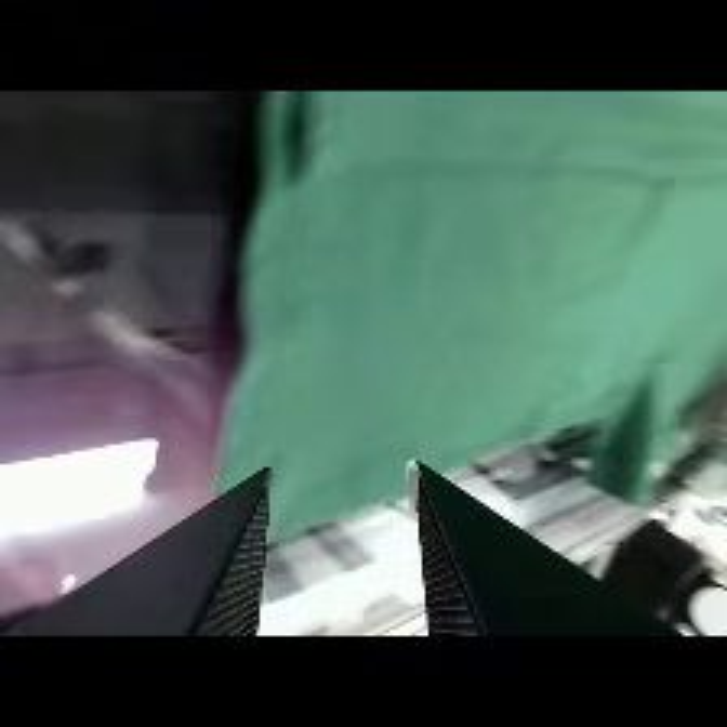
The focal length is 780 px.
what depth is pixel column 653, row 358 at 664 millimeters.
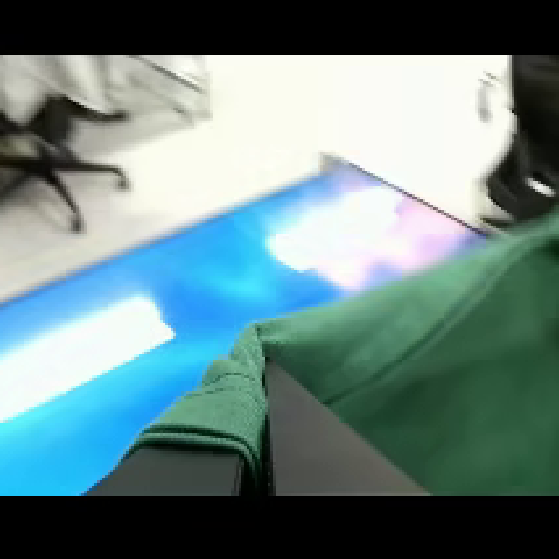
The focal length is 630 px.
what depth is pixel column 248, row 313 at 1074 millimeters.
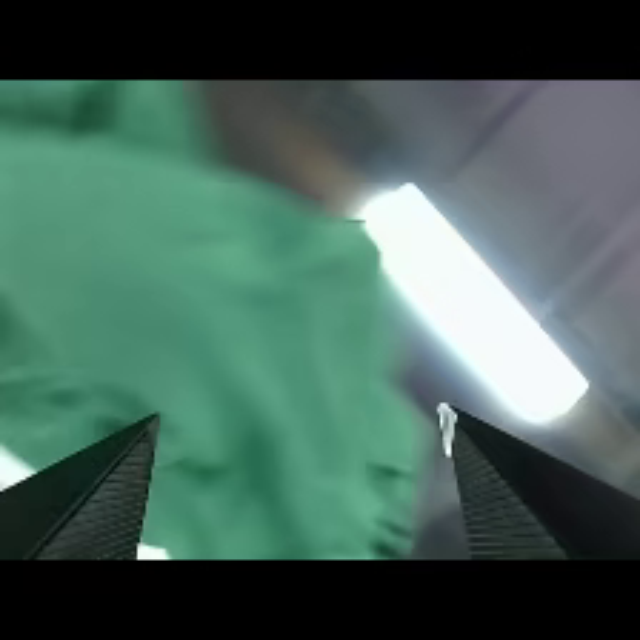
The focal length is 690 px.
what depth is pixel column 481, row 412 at 390 millimeters.
